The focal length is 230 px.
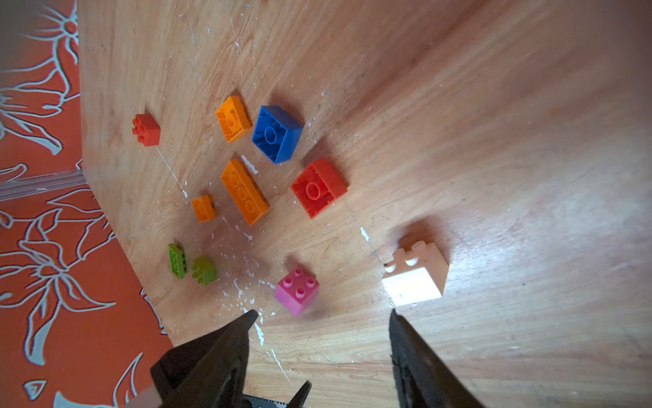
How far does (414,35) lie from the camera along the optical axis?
0.428ft

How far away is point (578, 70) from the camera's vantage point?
10.0 cm

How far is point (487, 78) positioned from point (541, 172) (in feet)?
0.17

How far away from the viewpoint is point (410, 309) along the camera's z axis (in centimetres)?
18.4

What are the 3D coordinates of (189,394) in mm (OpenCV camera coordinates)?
(-34, 48, 60)

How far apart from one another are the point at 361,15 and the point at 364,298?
203 mm

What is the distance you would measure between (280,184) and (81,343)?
0.83 meters

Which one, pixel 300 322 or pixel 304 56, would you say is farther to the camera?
pixel 300 322

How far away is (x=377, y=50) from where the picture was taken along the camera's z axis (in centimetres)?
14.4

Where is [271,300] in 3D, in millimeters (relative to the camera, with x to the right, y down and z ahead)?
(-63, 125, 301)

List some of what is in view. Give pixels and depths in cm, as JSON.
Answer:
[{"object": "small red brick", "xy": [145, 130], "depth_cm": 33.1}, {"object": "pink brick", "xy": [297, 291], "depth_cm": 22.5}]

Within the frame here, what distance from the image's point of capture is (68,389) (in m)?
0.59

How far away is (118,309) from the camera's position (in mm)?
702

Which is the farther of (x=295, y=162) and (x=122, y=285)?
(x=122, y=285)

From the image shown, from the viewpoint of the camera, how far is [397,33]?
0.14 metres

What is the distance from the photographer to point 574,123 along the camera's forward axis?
0.10 meters

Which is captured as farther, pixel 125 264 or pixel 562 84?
pixel 125 264

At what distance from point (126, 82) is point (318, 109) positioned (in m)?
0.38
